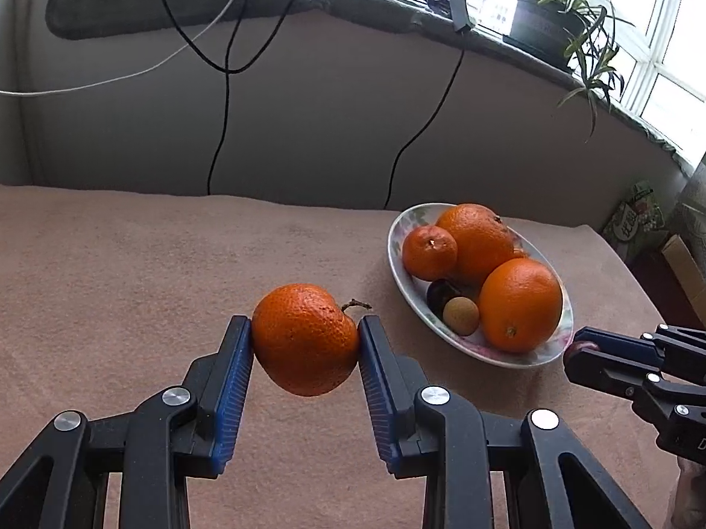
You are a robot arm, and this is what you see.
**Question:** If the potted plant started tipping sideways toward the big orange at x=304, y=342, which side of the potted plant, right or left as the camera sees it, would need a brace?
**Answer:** left

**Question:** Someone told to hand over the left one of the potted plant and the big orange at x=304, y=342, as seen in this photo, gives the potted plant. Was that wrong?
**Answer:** yes

